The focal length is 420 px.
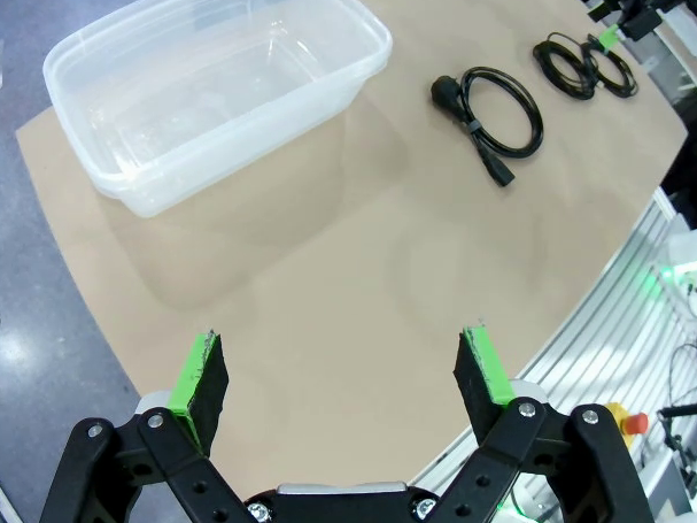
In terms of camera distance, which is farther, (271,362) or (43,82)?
(43,82)

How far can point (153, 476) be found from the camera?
93 millimetres

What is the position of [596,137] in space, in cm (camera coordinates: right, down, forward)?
(43.4, -21.7, 61.6)

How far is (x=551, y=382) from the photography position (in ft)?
2.04

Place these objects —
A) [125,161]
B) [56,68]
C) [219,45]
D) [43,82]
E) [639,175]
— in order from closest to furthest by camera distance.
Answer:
[56,68], [125,161], [219,45], [639,175], [43,82]

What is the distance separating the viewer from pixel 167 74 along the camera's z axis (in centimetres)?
43.4

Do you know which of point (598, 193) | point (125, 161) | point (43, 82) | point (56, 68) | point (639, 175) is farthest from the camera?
point (43, 82)

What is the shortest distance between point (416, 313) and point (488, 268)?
0.11 metres

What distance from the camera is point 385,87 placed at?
20.59 inches

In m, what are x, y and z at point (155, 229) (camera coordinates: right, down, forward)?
(-0.199, -0.034, 0.398)

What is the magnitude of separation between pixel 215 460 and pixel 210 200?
26.3 centimetres

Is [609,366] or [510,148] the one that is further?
[609,366]

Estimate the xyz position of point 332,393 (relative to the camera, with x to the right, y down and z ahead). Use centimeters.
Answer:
(-1.5, 12.9, 39.3)

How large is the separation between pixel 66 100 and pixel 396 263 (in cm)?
38.6

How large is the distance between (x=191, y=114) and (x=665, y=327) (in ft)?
3.25

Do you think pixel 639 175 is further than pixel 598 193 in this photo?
Yes

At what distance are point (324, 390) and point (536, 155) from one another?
17.43 inches

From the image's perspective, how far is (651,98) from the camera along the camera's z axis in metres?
0.74

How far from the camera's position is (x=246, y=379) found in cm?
37.8

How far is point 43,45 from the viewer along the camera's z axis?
4.434 ft

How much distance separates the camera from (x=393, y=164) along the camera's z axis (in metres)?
0.49

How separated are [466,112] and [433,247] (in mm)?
198

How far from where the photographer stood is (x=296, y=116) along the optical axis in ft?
1.29
